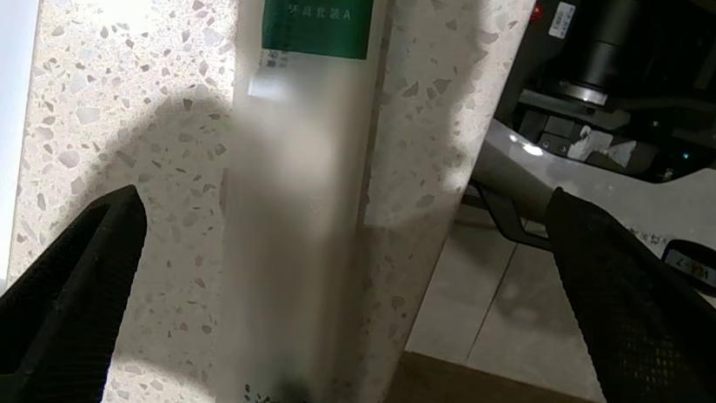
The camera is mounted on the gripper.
| point (435,357) vs point (370,195) closest | point (370,195) |
| the toothbrush packet seen at (300,204) vs point (688,105) closest | the toothbrush packet seen at (300,204) |
| point (374,177) vs point (342,21) closest | point (342,21) |
